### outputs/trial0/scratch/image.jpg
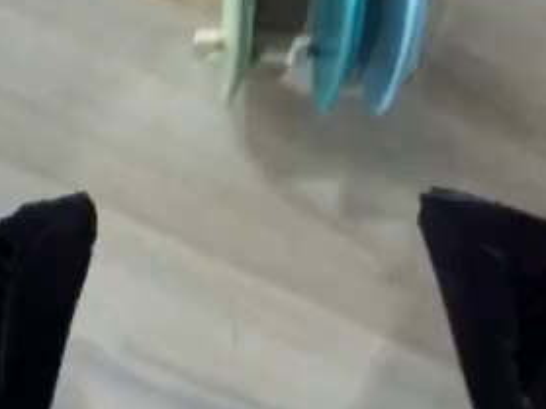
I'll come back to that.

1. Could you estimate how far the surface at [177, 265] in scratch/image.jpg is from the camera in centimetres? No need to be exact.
46 centimetres
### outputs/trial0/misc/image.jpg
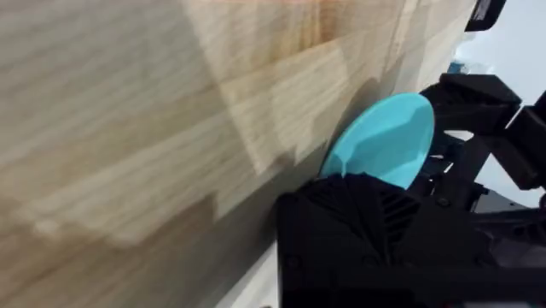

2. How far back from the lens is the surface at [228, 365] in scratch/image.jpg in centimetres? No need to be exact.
48 centimetres
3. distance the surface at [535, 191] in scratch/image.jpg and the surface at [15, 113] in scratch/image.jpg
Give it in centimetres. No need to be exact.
32 centimetres
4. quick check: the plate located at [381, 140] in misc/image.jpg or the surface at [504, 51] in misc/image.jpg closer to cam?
the plate located at [381, 140] in misc/image.jpg
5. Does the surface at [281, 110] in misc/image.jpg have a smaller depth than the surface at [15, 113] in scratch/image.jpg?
yes
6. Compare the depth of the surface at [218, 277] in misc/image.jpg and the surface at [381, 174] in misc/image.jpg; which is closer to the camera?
the surface at [218, 277] in misc/image.jpg
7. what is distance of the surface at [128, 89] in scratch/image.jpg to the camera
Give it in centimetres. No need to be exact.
43 centimetres
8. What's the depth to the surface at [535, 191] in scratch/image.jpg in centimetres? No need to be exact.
42 centimetres
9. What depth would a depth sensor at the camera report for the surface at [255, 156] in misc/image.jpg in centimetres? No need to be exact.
12 centimetres
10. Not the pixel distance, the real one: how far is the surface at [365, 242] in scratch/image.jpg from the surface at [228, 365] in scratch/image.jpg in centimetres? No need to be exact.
12 centimetres
